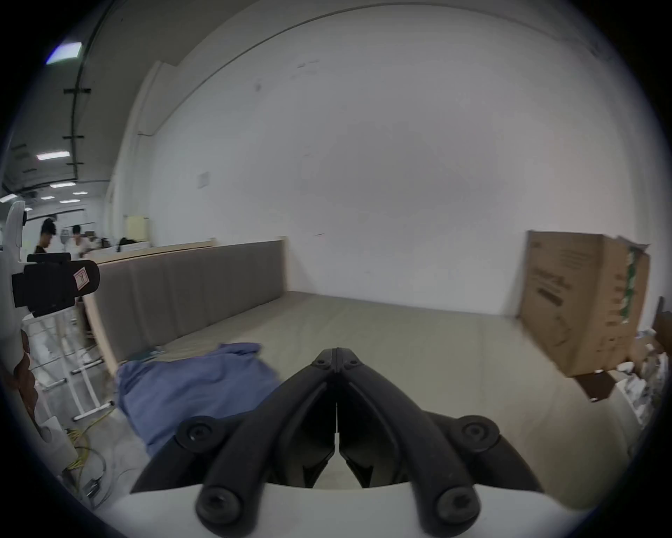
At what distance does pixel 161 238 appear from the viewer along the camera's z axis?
226.5cm

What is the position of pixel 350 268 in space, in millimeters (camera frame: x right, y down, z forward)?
(87, -4, 1189)

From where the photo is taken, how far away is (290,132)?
46.25 inches

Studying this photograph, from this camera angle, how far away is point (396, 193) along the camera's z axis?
1.007 metres

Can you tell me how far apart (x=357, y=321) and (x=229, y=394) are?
623 mm

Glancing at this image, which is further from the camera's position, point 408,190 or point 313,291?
point 313,291

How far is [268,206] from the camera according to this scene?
1.342m

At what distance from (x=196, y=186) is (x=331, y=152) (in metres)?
1.591

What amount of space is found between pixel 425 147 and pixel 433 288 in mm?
786

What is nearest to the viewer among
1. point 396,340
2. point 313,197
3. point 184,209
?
point 396,340

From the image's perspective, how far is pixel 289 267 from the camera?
1359mm

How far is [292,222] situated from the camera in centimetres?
128.9

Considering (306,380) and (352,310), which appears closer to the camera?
(306,380)

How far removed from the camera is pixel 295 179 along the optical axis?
4.012 feet

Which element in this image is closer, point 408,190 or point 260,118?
point 408,190

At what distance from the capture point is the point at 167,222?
2.087 metres

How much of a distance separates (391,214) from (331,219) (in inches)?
14.17

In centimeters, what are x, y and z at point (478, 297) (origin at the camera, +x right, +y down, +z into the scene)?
(79.4, 15.4, 91.4)

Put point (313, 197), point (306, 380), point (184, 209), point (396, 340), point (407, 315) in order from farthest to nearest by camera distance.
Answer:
1. point (184, 209)
2. point (313, 197)
3. point (407, 315)
4. point (396, 340)
5. point (306, 380)

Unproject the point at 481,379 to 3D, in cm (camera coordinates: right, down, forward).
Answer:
(43.6, 33.2, 43.2)

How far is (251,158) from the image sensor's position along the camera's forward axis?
1.335 m

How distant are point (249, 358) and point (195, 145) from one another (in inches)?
95.49

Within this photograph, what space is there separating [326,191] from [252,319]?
2.761 feet
